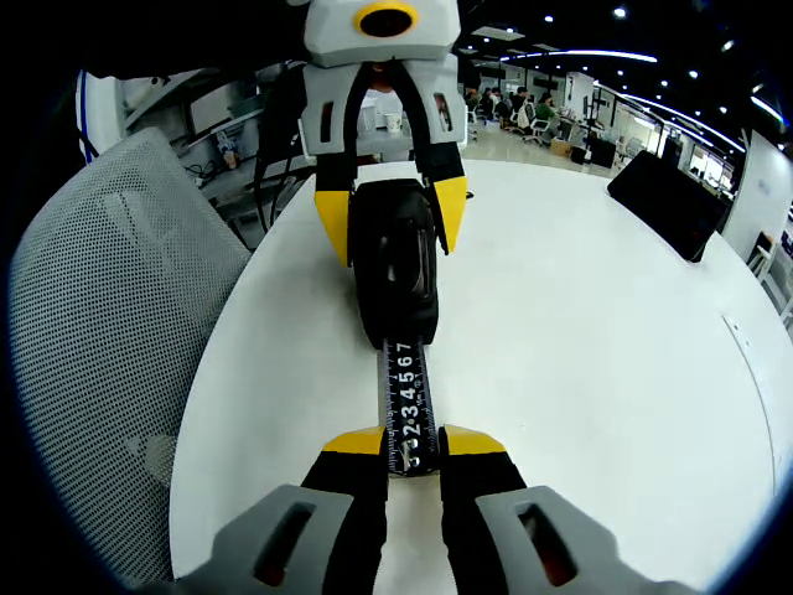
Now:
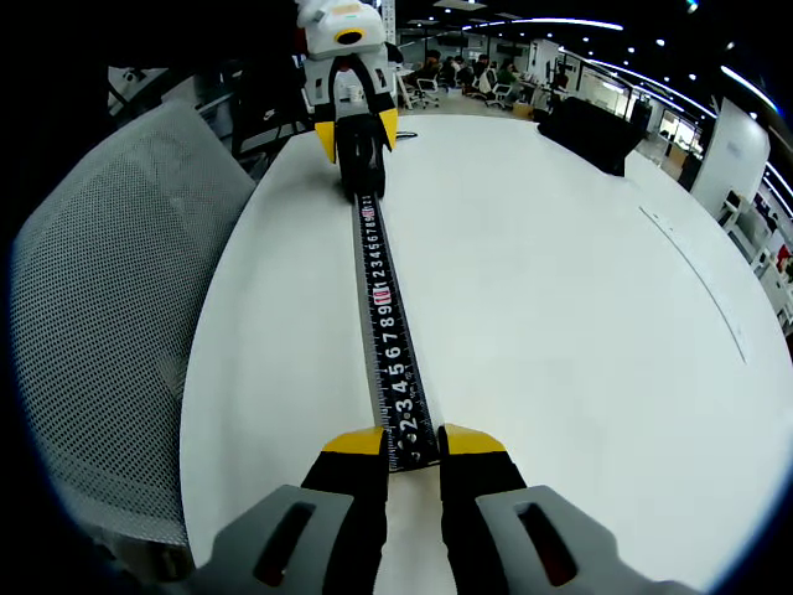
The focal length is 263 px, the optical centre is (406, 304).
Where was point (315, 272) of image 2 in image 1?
hidden
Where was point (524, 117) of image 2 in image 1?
[562, 156]
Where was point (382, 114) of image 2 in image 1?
[439, 187]
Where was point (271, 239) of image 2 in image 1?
[250, 391]
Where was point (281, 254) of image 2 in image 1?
[262, 434]
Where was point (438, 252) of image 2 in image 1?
hidden
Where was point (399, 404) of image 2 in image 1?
moved
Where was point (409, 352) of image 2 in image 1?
moved
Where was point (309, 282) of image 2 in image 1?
hidden
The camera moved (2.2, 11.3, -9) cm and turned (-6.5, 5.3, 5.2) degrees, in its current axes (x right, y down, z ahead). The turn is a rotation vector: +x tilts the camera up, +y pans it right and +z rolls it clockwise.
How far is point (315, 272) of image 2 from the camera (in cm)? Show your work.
Same point in image 1: hidden, so can't triangulate
Depth ~ 19.7 cm
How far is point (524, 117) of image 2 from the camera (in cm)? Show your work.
Same point in image 1: (562, 156)
Lens distortion: too large to triangulate
Depth ~ 325.2 cm
